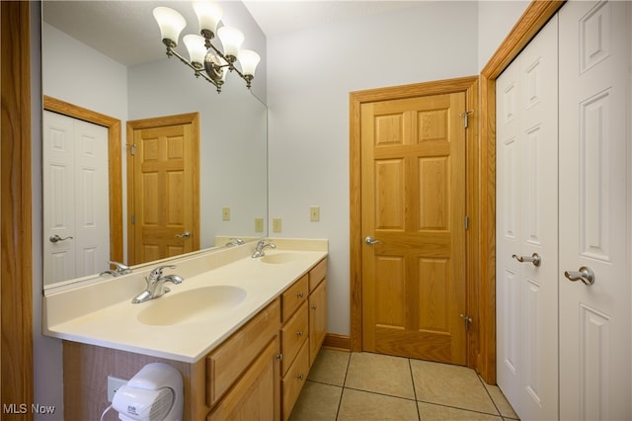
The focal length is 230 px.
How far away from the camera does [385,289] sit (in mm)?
1816

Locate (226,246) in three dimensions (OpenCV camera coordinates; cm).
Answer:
(-59, 24, 154)

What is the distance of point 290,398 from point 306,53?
237 centimetres

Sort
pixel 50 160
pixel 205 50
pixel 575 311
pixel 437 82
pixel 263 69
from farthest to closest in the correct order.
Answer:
pixel 263 69, pixel 437 82, pixel 205 50, pixel 575 311, pixel 50 160

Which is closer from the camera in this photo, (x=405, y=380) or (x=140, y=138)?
(x=140, y=138)

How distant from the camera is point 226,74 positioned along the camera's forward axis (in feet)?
5.08

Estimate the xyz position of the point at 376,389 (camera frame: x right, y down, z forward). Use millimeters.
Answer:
(381, 1124, 1473)

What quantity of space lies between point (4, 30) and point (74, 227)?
591 mm

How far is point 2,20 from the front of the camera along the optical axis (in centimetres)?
66

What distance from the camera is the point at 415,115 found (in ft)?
5.67

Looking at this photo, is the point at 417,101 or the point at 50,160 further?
the point at 417,101

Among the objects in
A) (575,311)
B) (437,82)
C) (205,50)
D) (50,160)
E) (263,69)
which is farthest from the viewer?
(263,69)

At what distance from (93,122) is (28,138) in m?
0.24

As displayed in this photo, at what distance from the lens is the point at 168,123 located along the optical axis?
3.80 feet

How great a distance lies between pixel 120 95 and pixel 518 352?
2288 millimetres

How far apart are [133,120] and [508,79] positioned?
197cm

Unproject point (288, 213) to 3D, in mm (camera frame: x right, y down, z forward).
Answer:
(-232, 30, 2008)

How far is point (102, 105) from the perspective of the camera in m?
0.91

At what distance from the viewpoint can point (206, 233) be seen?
138 centimetres

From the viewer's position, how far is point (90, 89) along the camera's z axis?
0.87 metres

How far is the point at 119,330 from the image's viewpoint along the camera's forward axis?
696 mm

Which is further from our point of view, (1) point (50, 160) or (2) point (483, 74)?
(2) point (483, 74)

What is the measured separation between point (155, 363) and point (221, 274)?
680mm
